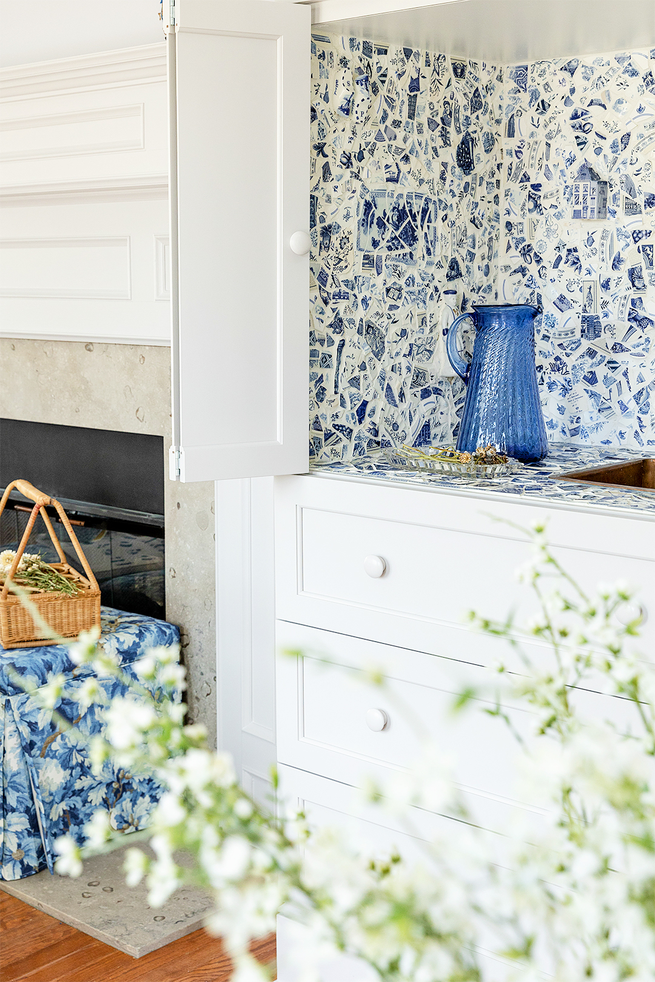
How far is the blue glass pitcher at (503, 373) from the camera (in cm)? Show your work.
Edges: (507, 304), (518, 460)
Actual span ≈ 26.6 cm
Span in the image = √((518 − 507)² + (460 − 304)²) = 156 px
Focal length ≈ 1020 px
Depth = focal length × actual span ÷ span in the image = 1020 × 26.6 ÷ 156 = 173.9 cm
